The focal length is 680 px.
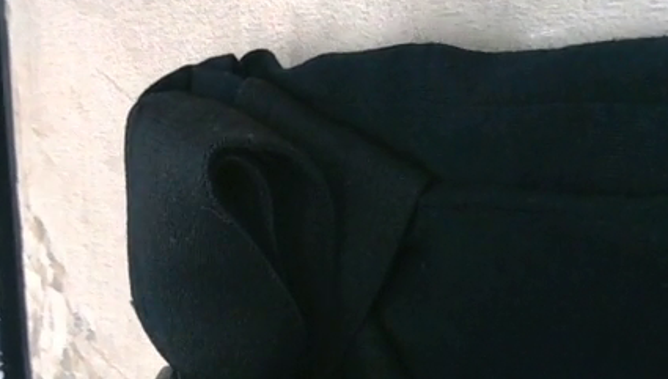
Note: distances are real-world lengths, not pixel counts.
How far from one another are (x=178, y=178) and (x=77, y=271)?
12.6 centimetres

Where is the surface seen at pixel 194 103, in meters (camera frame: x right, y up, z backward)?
(-0.027, 0.016, -0.127)

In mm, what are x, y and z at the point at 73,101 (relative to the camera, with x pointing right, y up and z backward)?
(-84, 28, -211)

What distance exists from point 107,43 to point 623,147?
0.145 m

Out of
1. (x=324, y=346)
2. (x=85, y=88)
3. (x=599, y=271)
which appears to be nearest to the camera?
(x=599, y=271)

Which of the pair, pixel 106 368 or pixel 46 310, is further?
pixel 46 310

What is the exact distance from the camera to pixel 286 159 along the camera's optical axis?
0.391ft

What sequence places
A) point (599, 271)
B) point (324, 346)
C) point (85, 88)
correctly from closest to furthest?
point (599, 271)
point (324, 346)
point (85, 88)

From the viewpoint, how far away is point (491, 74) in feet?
0.381

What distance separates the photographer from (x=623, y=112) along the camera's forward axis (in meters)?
0.105

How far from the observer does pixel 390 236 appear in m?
0.122

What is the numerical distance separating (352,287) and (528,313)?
0.030 meters

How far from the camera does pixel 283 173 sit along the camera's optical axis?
121 millimetres

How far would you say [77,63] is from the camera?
206mm

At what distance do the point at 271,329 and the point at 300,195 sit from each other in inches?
0.95

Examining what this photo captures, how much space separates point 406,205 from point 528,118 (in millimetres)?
24

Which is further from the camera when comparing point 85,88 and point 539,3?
point 85,88

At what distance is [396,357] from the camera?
12.8 centimetres

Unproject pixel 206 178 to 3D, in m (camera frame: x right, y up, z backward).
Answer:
(-0.021, 0.002, -0.111)

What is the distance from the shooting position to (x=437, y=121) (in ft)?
0.394

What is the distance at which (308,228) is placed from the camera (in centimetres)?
12.3

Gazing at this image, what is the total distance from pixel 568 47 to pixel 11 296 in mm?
236

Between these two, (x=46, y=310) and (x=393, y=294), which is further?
(x=46, y=310)
